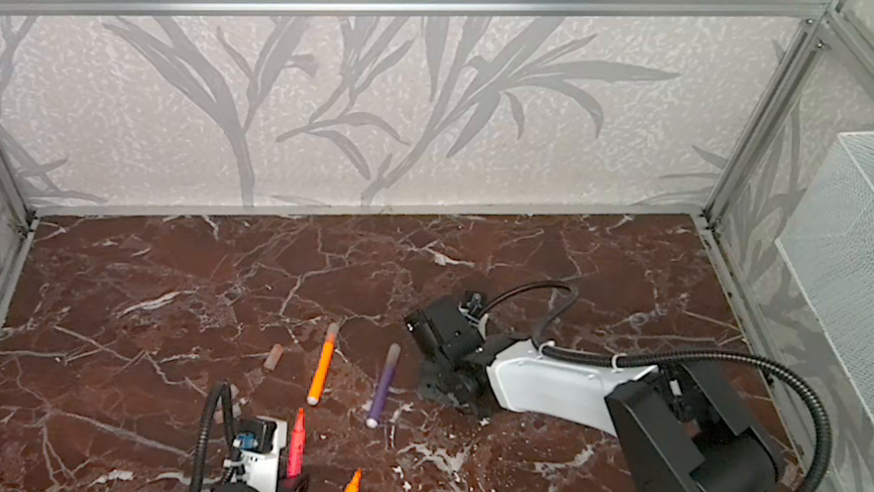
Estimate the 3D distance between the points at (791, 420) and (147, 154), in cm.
105.0
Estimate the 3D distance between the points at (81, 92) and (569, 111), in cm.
74.8
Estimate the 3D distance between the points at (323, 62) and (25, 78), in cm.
44.0
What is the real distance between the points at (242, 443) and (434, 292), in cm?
52.5
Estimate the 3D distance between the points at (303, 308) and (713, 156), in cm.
72.1
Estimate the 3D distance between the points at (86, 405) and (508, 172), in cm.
75.9
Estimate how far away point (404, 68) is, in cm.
107.4
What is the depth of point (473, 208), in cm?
124.8
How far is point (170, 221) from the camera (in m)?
1.227
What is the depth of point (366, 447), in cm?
96.5
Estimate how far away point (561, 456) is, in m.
0.957
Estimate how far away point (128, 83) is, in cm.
109.2
